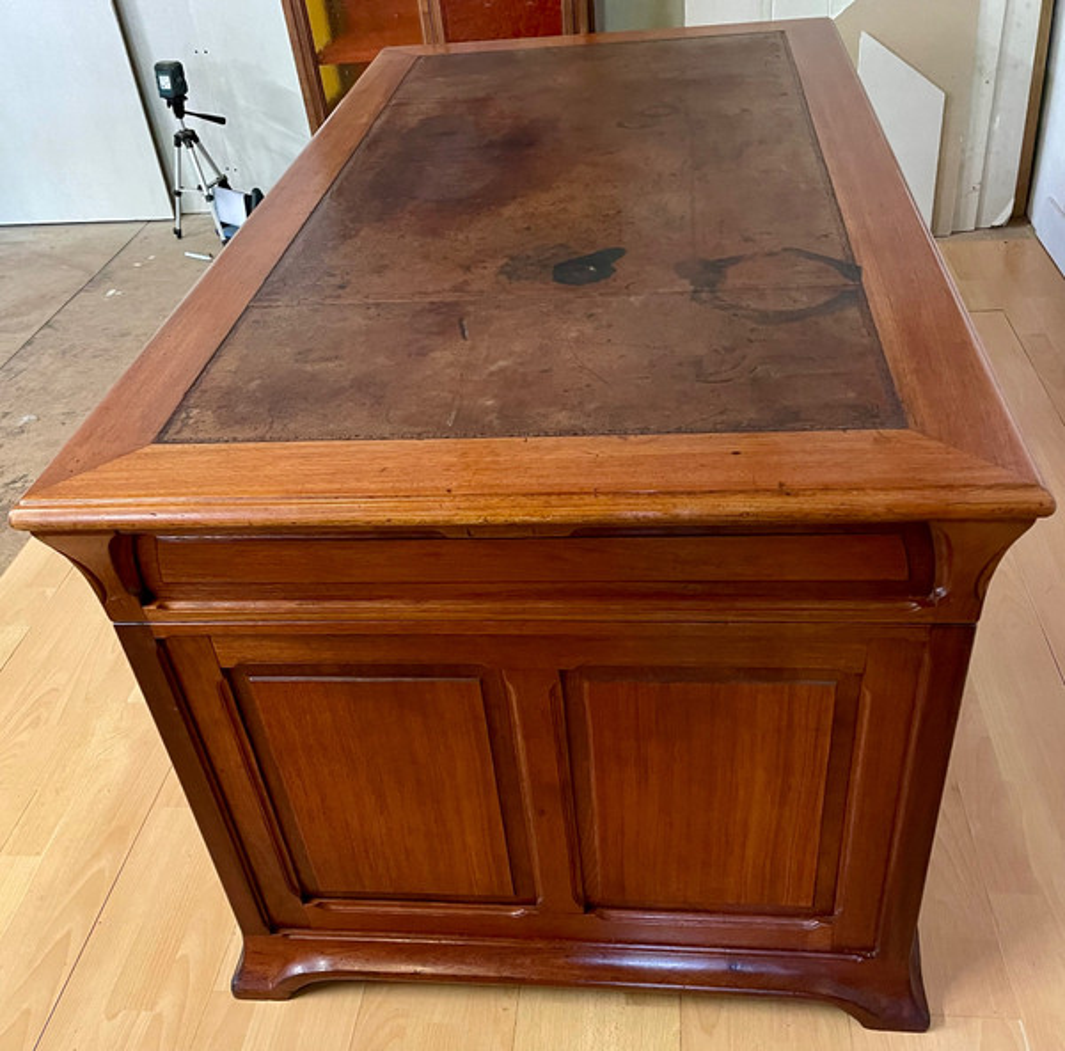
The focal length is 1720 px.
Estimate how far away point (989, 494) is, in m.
1.676
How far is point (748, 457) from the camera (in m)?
1.750
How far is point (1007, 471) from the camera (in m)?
1.697
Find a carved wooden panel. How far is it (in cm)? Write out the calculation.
Location: (707, 787)
Endpoints: (579, 790), (842, 787)
Span in pixels = sqrt((842 - 579)**2 + (790 - 787)**2) = 263 px
Physical span ~ 30.7 cm
Distance from the camera = focal length * physical span / span in pixels = 1720 * 30.7 / 263 = 200.8 cm
